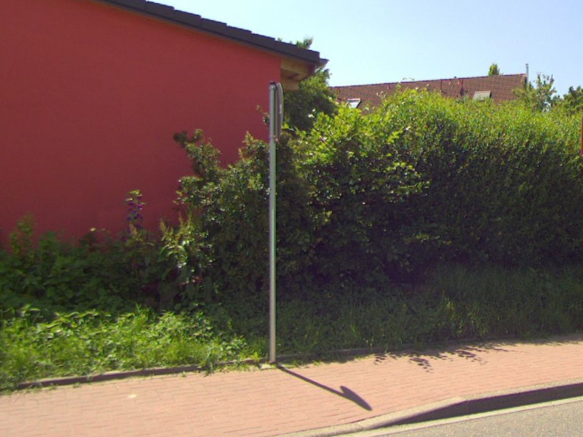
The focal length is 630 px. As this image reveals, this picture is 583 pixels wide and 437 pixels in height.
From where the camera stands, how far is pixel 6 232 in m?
8.65

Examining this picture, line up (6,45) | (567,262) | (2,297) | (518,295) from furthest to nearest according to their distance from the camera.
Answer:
(567,262) → (6,45) → (518,295) → (2,297)

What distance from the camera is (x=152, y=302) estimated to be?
7.59 m

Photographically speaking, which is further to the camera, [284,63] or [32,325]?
[284,63]

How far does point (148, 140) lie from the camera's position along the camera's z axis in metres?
9.28

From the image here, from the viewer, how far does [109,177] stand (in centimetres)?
905

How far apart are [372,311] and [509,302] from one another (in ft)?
6.14

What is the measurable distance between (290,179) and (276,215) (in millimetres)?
435

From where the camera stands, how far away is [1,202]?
866 centimetres

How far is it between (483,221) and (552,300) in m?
1.42

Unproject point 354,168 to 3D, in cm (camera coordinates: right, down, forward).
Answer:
(80, -60, 797)

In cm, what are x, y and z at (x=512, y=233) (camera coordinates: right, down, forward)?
(323, 22, 885)

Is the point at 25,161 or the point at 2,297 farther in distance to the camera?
the point at 25,161

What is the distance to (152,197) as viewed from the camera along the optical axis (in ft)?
30.4

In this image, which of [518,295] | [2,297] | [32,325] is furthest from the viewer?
[518,295]

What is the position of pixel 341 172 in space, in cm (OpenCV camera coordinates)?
(65, -56, 809)

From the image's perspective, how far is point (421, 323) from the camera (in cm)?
743

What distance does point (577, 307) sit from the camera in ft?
26.9

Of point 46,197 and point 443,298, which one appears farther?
point 46,197

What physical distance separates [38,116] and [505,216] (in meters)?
6.31

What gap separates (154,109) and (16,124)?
168 centimetres

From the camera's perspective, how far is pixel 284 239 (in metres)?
7.79

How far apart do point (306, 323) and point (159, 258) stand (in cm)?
189
